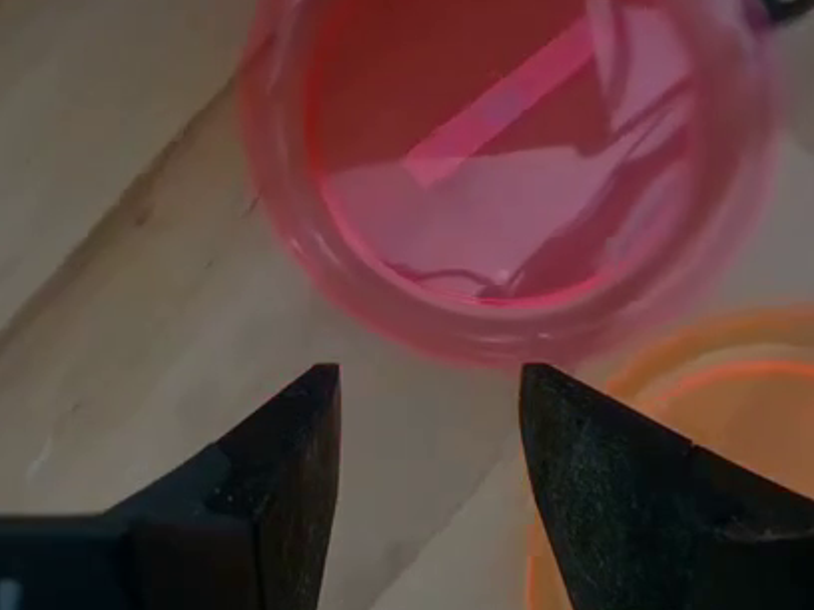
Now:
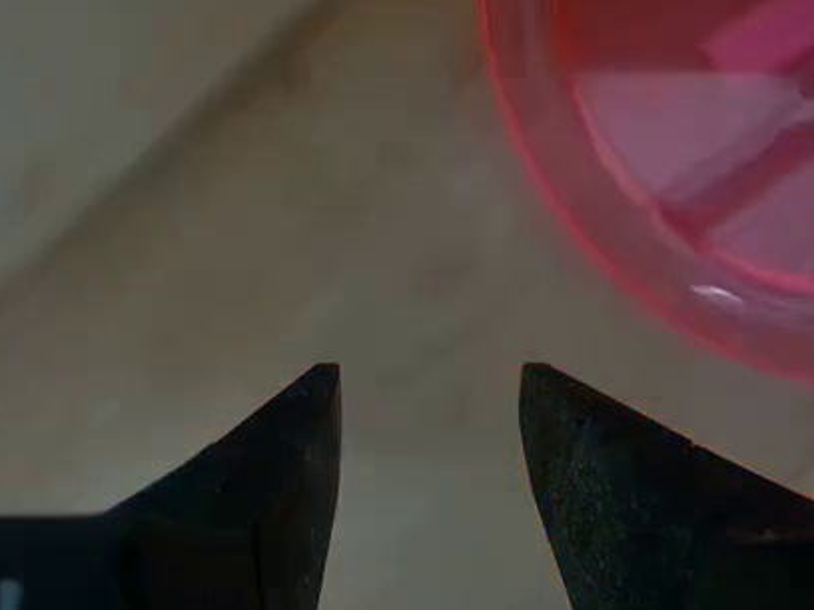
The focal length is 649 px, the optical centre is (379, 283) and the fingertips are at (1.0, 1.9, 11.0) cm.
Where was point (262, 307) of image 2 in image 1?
[137, 376]
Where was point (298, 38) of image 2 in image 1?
[141, 192]
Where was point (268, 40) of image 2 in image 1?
[122, 196]
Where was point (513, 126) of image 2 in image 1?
[284, 231]
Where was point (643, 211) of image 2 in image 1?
[382, 269]
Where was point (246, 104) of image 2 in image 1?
[112, 241]
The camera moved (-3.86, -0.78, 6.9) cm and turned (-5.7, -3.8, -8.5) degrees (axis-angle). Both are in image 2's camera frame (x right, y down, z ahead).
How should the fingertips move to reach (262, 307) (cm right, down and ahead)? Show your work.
In image 1: (137, 376)
Lens distortion: small
Corrected for the turn = (137, 376) rotated by (5.7, 3.8, 8.5) degrees = (180, 277)
Disparity in x = 180 − 262 = -82 px
Pixels from centre = 180 − 379 = -199 px
Depth = (focal length × move right − pixels from centre × move ahead) ÷ disparity = (649 × (-3.86) − (-199) × 6.9) ÷ (-82) = (-2505.14 − (-1373.1)) ÷ (-82) = -1132.04 ÷ (-82) = 13.8 cm
Right of the camera = (x − centre x) × depth ÷ focal length = (262 − 379) × 13.8 ÷ 649 = -2.5 cm
Down from the camera = (y − centre y) × depth ÷ focal length = (307 − 283) × 13.8 ÷ 649 = 0.5 cm
From the fingertips = (right, down, depth) − fingertips = (-2.5, 0.5, 13.8) − (1.0, 1.9, 11.0) = (-3.5, -1.4, 2.8) cm
Between the fingers? no
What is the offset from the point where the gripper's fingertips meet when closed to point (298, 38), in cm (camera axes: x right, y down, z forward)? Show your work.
In image 1: (141, 192)
Lens distortion: small
Corrected for the turn = (141, 192) rotated by (5.7, 3.8, 8.5) degrees = (205, 97)
Disparity in x = 205 − 298 = -93 px
Pixels from centre = 205 − 379 = -174 px
Depth = (focal length × move right − pixels from centre × move ahead) ÷ disparity = (649 × (-3.86) − (-174) × 6.9) ÷ (-93) = (-2505.14 − (-1200.6)) ÷ (-93) = -1304.54 ÷ (-93) = 14.0 cm
Right of the camera = (x − centre x) × depth ÷ focal length = (298 − 379) × 14.0 ÷ 649 = -1.7 cm
Down from the camera = (y − centre y) × depth ÷ focal length = (38 − 283) × 14.0 ÷ 649 = -5.3 cm
From the fingertips = (right, down, depth) − fingertips = (-1.7, -5.3, 14.0) − (1.0, 1.9, 11.0) = (-2.7, -7.2, 3.0) cm
Between the fingers? no
